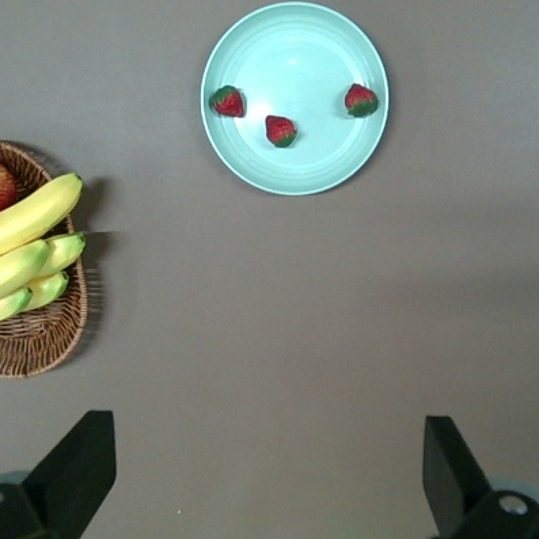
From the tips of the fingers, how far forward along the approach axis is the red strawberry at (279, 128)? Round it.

Around 41 centimetres to go.

